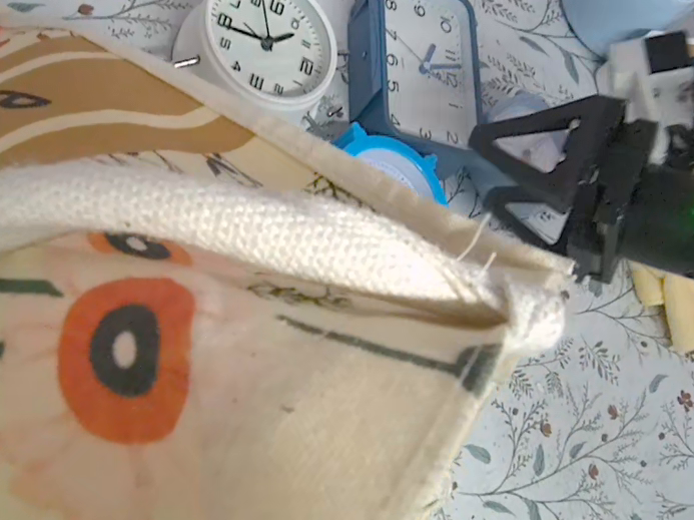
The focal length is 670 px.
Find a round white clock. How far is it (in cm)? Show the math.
Pixel: (256, 35)
Edge pixels: (200, 5), (334, 73)
Span in pixels = √((334 - 200)² + (73 - 5)²) = 150 px
True span ≈ 9.9 cm
Depth = focal length × true span / span in pixels = 670 × 9.9 / 150 = 44.2 cm
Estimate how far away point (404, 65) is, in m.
0.52
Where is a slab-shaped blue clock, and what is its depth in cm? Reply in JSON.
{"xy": [411, 26], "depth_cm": 52.8}
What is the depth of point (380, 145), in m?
0.48
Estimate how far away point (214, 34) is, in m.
0.43
